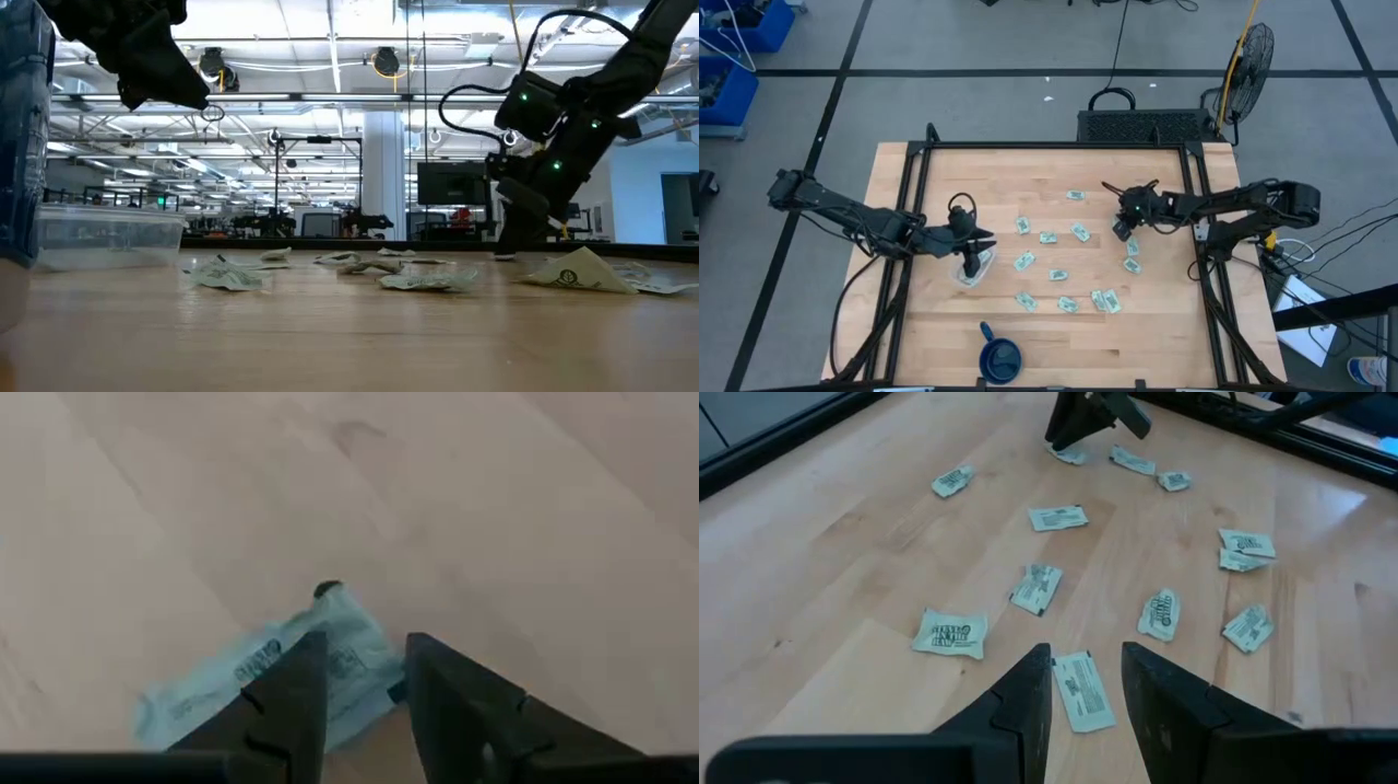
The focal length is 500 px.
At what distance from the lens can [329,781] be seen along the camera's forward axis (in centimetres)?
10.7

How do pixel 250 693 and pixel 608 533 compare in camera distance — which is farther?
pixel 608 533

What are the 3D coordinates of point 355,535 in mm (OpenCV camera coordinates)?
(1, -13, 120)

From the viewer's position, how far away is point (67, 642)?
4.40 inches

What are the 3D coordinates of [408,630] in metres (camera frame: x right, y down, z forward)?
(0.013, 0.010, 0.115)

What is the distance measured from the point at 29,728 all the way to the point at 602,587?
0.443 ft

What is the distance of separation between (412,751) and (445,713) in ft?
0.098

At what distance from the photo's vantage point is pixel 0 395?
0.126 meters

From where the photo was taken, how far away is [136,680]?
11.0cm

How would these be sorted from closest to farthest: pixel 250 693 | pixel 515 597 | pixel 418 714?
pixel 250 693
pixel 418 714
pixel 515 597

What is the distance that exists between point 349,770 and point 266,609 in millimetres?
40

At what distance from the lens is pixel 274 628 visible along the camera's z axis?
114 mm

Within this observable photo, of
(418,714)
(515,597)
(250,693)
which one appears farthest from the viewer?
(515,597)

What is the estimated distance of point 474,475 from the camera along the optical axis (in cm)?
12.4

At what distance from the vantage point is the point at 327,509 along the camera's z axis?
4.76 inches

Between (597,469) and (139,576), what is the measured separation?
0.380 feet

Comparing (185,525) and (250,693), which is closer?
(250,693)

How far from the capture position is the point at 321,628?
4.47 inches

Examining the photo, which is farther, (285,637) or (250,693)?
(285,637)

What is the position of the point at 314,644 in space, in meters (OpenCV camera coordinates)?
(-0.007, 0.011, 0.098)

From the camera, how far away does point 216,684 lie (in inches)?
4.35

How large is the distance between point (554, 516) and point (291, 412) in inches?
2.79

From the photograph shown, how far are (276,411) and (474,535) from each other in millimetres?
60
